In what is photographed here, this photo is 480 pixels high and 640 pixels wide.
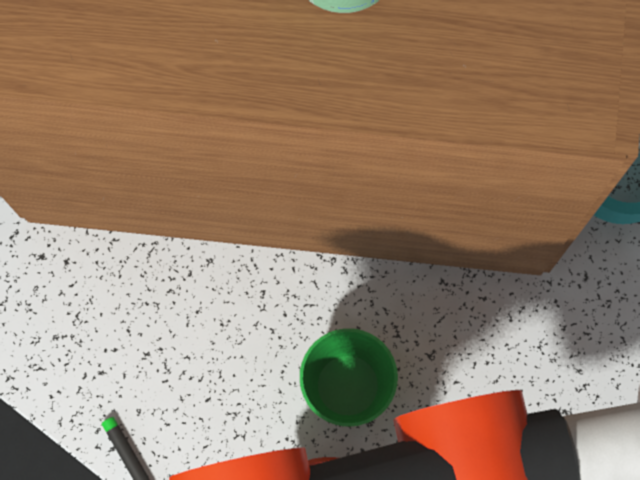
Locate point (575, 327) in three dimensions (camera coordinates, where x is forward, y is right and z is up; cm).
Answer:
(163.6, 23.9, -8.2)

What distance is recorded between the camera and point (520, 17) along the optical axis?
3.908 feet

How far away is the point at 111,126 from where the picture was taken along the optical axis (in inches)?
48.65

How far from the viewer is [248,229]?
1571 millimetres

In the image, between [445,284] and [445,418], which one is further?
[445,284]

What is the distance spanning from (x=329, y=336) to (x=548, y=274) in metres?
0.23

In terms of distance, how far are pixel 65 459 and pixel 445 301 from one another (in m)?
0.82

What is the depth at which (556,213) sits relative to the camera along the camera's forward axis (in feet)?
4.48

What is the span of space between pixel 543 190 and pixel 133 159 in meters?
0.31

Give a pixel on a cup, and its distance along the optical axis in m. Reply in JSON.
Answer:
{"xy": [348, 377], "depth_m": 1.625}

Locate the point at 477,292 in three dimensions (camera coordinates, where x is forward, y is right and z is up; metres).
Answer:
(1.643, 0.148, -0.049)

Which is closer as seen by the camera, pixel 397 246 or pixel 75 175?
pixel 75 175

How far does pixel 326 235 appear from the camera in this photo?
156.0 centimetres

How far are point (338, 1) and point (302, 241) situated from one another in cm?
46.7

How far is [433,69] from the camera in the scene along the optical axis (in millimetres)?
1185

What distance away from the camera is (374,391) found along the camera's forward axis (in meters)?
1.62

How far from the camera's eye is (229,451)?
161.7 cm

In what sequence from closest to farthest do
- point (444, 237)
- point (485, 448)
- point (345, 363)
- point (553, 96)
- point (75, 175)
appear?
point (553, 96) < point (485, 448) < point (75, 175) < point (444, 237) < point (345, 363)
